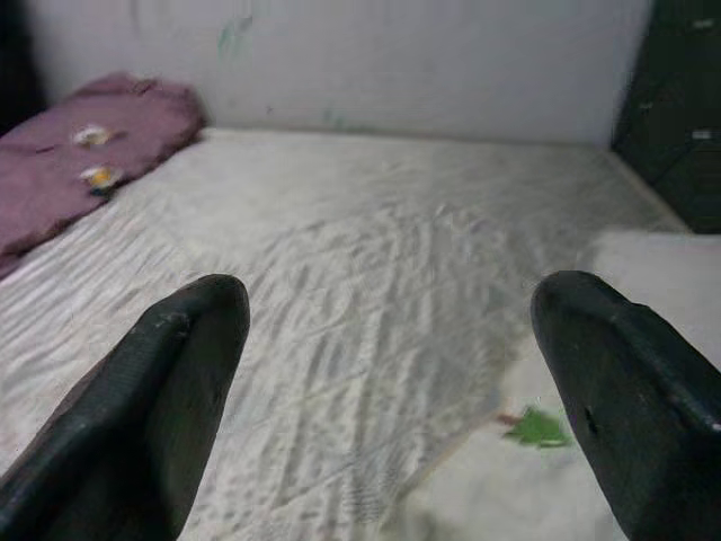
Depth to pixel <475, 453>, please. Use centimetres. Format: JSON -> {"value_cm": 35}
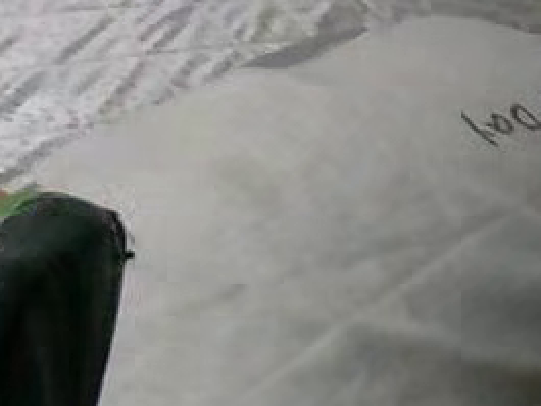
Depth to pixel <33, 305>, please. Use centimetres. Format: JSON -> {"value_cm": 8}
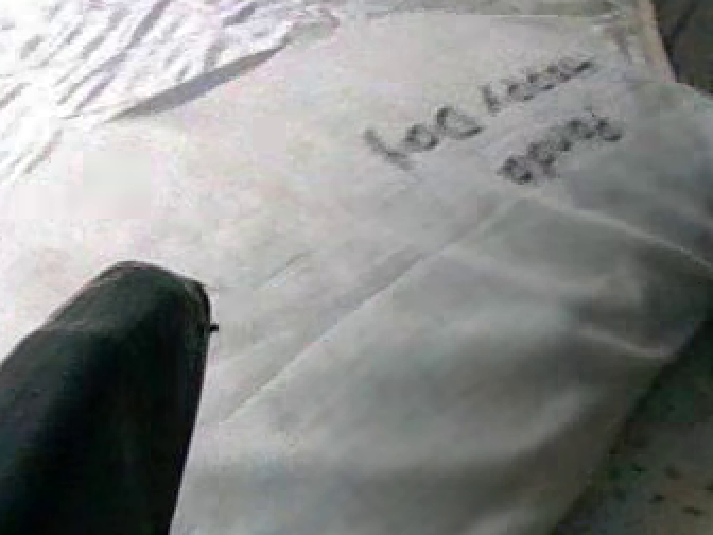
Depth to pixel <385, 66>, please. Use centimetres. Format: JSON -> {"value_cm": 45}
